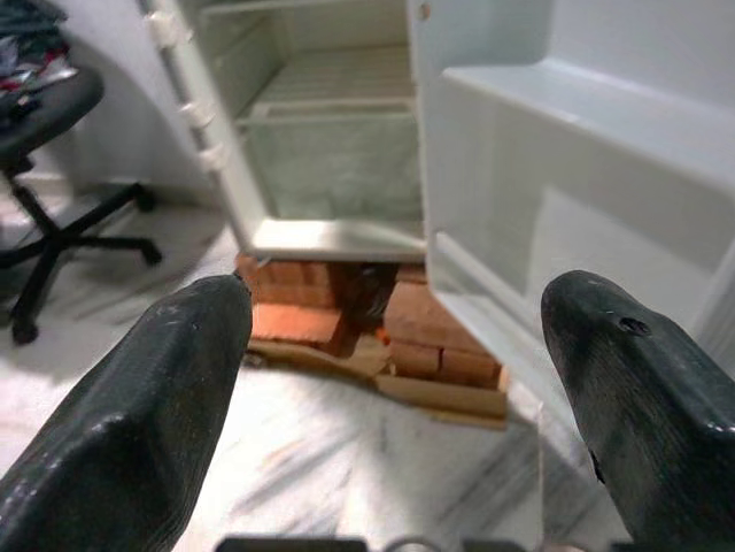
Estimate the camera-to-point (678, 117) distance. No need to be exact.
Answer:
34 cm
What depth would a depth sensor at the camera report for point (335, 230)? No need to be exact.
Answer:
92 cm
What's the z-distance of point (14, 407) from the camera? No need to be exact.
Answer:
102 cm
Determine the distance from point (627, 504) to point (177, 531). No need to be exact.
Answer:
7 cm
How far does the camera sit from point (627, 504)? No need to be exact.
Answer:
7 cm
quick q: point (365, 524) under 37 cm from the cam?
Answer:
No
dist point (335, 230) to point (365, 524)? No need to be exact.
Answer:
53 cm
